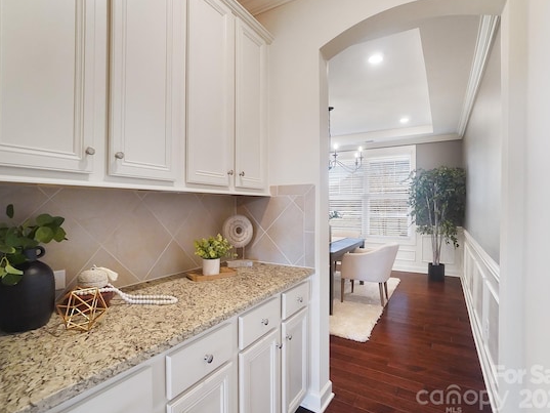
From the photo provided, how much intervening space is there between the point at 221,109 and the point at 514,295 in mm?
1747

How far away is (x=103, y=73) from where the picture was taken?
1.00 meters

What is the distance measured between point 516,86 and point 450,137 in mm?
4273

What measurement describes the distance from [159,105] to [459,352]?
3012 millimetres

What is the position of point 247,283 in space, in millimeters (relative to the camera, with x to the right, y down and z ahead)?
(-148, 406, 1449)

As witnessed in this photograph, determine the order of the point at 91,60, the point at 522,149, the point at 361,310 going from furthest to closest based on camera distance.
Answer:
the point at 361,310 → the point at 522,149 → the point at 91,60

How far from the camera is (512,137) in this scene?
1.34 m

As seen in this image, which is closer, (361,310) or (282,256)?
(282,256)

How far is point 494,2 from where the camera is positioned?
4.73 feet

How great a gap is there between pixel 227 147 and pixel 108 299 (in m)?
0.95

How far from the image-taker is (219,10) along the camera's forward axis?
59.4 inches

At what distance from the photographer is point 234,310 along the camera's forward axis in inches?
43.3

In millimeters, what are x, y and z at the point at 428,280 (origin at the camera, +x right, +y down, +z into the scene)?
(2612, 1260, 4751)

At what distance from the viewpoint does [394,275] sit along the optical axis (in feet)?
17.0

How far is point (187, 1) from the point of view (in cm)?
133

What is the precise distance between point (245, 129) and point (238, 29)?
1.91ft

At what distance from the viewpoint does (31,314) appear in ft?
2.85

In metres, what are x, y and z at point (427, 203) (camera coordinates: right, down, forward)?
(2.62, -0.05, 4.81)

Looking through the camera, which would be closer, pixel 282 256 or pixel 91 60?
pixel 91 60

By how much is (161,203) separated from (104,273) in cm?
54

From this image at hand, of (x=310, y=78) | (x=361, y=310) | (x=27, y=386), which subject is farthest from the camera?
(x=361, y=310)

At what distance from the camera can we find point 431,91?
3.28m

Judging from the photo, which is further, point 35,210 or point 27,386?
point 35,210
